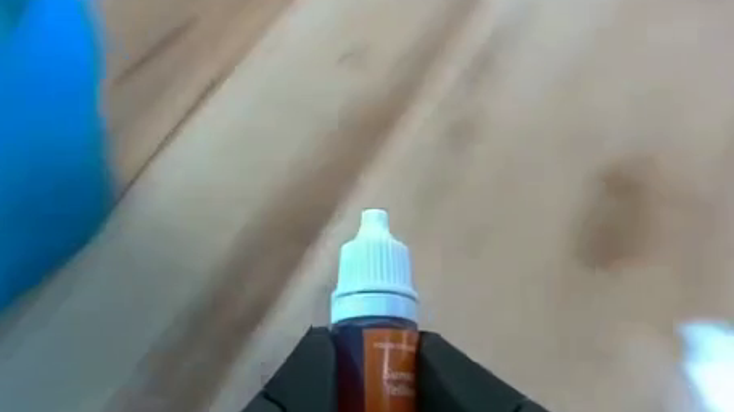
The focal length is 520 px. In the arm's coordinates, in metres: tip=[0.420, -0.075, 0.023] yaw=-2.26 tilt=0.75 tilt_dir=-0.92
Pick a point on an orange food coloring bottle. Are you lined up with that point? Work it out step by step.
Orange food coloring bottle: at (377, 362)
Spot straight below the gripper: (373, 371)
Error right in the image ≈ -0.007 m
Error up in the image ≈ -0.004 m
Image right, in the arm's axes = (cos(yaw), sin(yaw)) = (cos(-2.26), sin(-2.26)) = (-0.636, -0.772)
Image up, in the arm's axes = (-sin(yaw), cos(yaw)) = (0.772, -0.636)
Move = error right · image right + error up · image up = -0.007 · (-0.636, -0.772) + (-0.004) · (0.772, -0.636) = (0.001, 0.008) m
New position = tip + move = (0.420, -0.075) + (0.001, 0.008) = (0.421, -0.067) m
Distance to move = √(0.001² + 0.008²) = 0.008 m
Lined up (within 0.02 m)? 0.008 < 0.02, so yes
